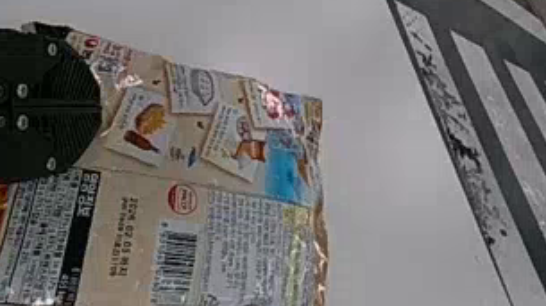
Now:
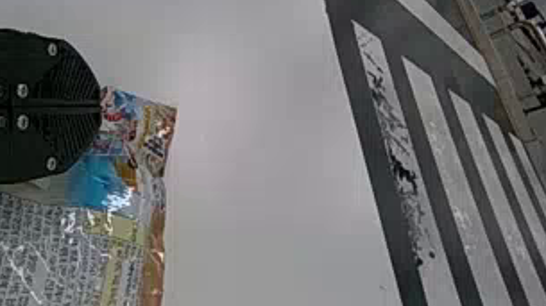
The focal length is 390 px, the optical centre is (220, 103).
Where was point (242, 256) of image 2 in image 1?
[354, 235]
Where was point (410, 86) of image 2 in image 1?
[462, 61]
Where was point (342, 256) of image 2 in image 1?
[437, 232]
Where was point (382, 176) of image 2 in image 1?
hidden
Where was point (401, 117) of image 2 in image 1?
[456, 93]
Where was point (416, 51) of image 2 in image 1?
[464, 23]
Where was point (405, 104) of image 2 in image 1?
[458, 80]
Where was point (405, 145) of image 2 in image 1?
[463, 122]
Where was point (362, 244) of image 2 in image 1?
[452, 220]
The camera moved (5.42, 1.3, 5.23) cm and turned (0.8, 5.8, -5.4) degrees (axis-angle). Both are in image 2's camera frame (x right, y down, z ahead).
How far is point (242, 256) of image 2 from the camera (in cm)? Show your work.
Match in image 1: (354, 235)
Lens distortion: small
With the camera's turn undone = (354, 235) rotated by (-0.8, -5.8, 5.4) degrees = (299, 247)
Shift in x = 299 - 242 = 57 px
Pixels from centre = 299 - 220 = 79 px
Depth = (focal length · move right - pixels from centre · move ahead) / shift = (390 · 5.42 - 79 · 5.23) / 57 = (2113.8 - 413.17) / 57 = 1700.63 / 57 = 29.8 cm
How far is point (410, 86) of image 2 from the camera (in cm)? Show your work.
Match in image 1: (462, 61)
Lens distortion: small
With the camera's turn undone = (462, 61) rotated by (-0.8, -5.8, 5.4) degrees = (413, 89)
Shift in x = 413 - 410 = 3 px, too small to triangulate
Estimated depth ≈ 306.2 cm
